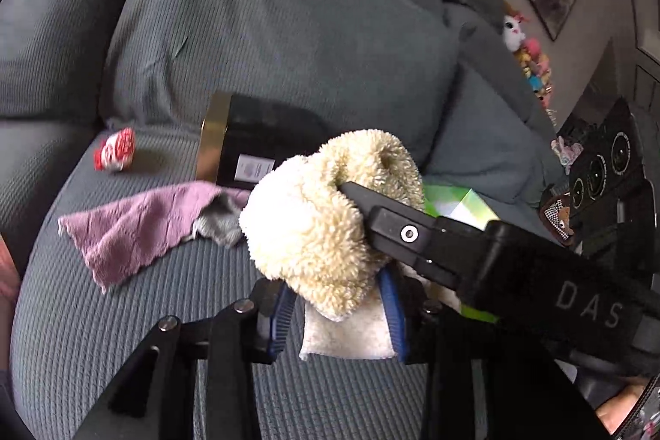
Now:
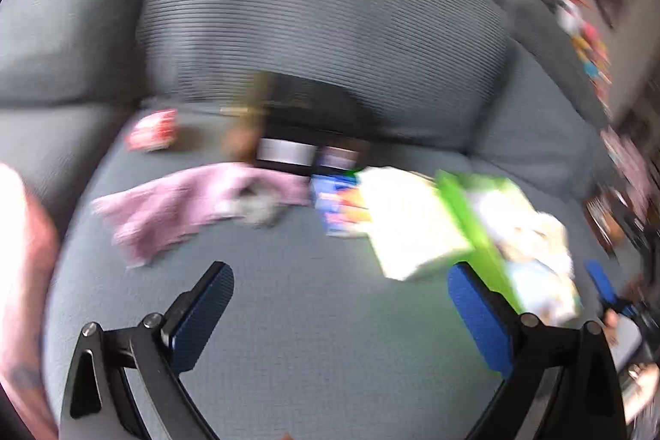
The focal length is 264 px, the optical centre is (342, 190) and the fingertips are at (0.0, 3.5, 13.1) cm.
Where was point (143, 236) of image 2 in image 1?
[113, 257]
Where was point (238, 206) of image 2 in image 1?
[206, 226]
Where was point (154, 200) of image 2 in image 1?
[124, 219]
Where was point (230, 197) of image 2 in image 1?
[199, 216]
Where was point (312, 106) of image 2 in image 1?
[276, 123]
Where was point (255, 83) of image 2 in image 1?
[220, 102]
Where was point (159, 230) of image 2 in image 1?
[129, 252]
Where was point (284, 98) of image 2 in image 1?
[248, 116]
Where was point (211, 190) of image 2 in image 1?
[180, 209]
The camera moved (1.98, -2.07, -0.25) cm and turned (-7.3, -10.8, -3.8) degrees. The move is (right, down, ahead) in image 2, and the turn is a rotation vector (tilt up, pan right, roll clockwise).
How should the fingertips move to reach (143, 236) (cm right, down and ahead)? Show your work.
Match in image 1: (113, 257)
Lens distortion: too large to triangulate
Estimated depth ~ 19.3 cm
Right of the camera ~ -18.8 cm
Down from the camera ~ 4.3 cm
Offset = (right, down, depth) - fingertips = (-18.8, 4.3, 19.3) - (0.0, 3.5, 13.1) = (-18.8, 0.8, 6.2) cm
Would closing now pinch that exact spot? no
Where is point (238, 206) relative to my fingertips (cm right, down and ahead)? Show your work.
Match in image 1: (206, 226)
Lens distortion: too large to triangulate
Estimated depth ~ 25.7 cm
Right of the camera ~ -10.8 cm
Down from the camera ~ 1.7 cm
Offset = (right, down, depth) - fingertips = (-10.8, 1.7, 25.7) - (0.0, 3.5, 13.1) = (-10.8, -1.8, 12.6) cm
Would closing now pinch that exact spot? no
